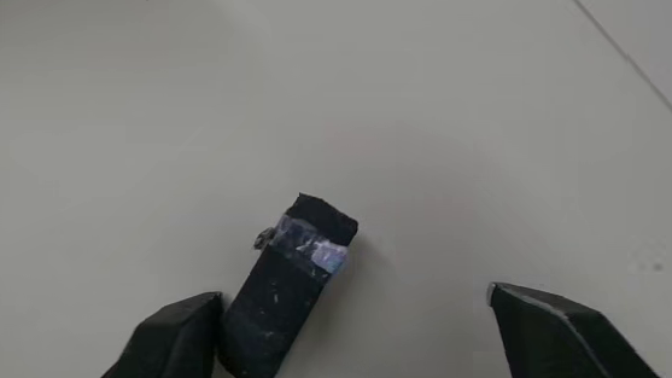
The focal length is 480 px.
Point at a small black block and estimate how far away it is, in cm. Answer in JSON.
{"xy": [285, 288], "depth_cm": 9.0}
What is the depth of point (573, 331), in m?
0.071
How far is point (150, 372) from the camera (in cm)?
6.6
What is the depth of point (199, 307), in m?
0.089
